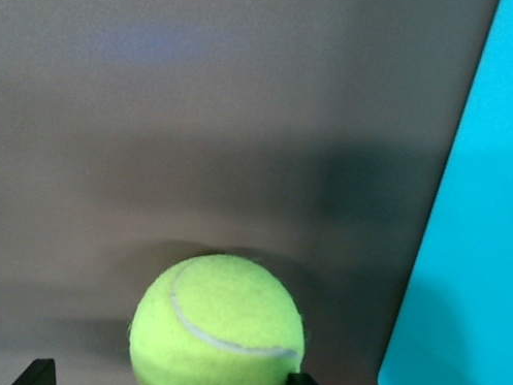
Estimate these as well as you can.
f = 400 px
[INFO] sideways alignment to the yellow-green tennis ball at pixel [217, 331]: right: 15 millimeters
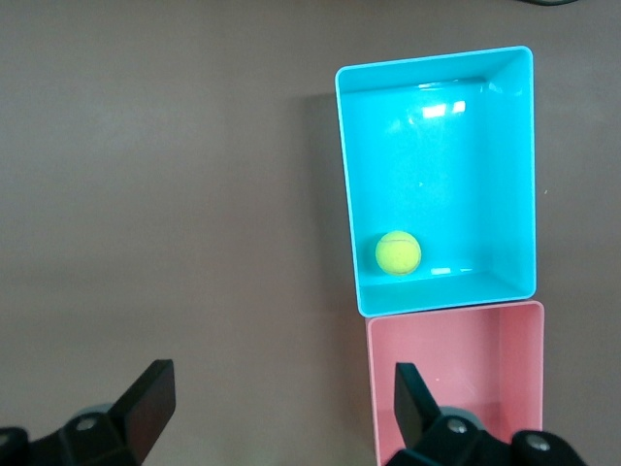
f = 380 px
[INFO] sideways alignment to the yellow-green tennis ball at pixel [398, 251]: right: 134 millimeters
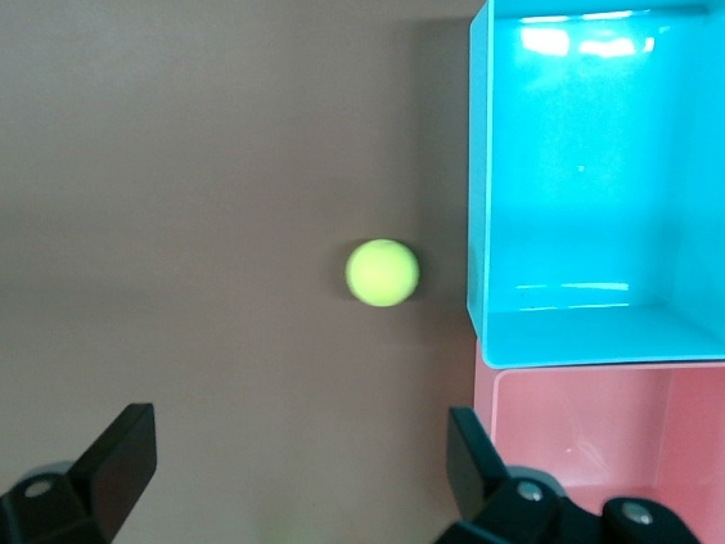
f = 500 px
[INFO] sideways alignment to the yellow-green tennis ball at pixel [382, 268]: right: 56 millimeters
